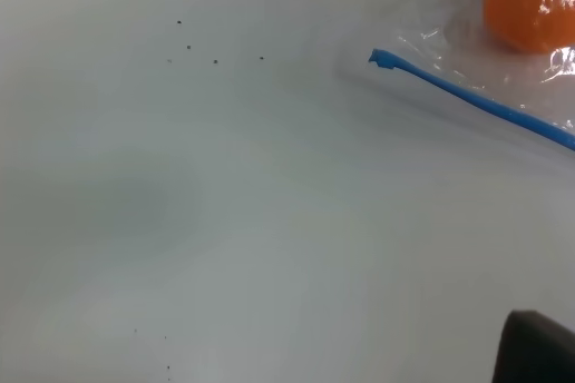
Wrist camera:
What's the sideways correction so the jaws line up with the blue strip at <388, 60>?
a) left by 10.7 centimetres b) right by 10.7 centimetres
-> b)
How far must the end effector move forward until its tips are level with the blue strip at <388, 60>?
a) 34.6 centimetres b) 11.4 centimetres c) 19.8 centimetres d) 60.3 centimetres
-> a)
